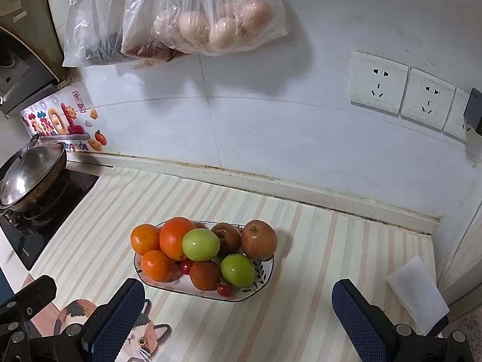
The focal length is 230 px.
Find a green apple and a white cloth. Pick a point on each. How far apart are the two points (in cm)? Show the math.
Green apple: at (200, 245), depth ≈ 35.9 cm
White cloth: at (410, 282), depth ≈ 34.0 cm
Gap across the image ≈ 40.3 cm
Depth gap = 35.9 - 34.0 = 1.9 cm
Straight-line distance = √(gap across the image² + depth gap²) = √(40.3² + 1.9²) = 40.3 cm
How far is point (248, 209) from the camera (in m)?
0.522
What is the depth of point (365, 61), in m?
0.244
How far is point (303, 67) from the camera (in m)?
0.299
